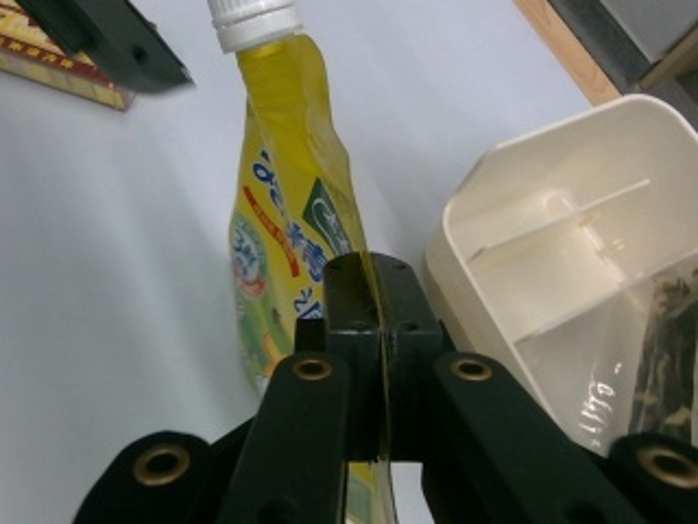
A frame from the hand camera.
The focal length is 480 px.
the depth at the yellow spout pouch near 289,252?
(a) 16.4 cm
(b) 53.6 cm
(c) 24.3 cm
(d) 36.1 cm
a
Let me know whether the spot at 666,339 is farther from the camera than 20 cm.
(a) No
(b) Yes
b
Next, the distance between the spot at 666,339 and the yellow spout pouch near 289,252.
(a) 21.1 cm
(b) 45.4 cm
a
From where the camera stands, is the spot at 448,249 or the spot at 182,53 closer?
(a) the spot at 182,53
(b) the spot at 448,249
b
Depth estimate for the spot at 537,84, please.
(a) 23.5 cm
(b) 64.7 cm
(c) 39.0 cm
c
